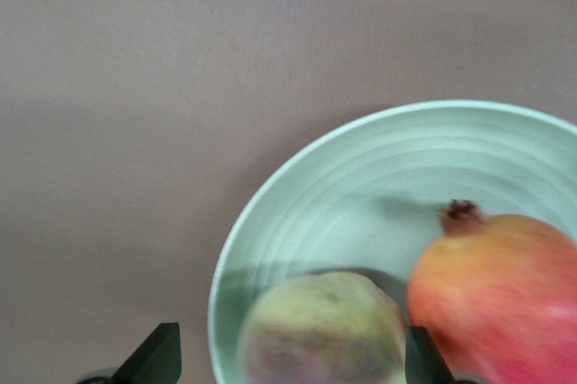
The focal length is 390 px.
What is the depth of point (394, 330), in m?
0.17
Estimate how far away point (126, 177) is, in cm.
20.8
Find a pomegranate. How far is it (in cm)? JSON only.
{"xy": [512, 302], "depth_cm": 13.3}
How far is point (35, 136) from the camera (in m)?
0.21
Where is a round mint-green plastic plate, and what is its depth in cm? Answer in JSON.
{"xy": [354, 202], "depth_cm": 19.2}
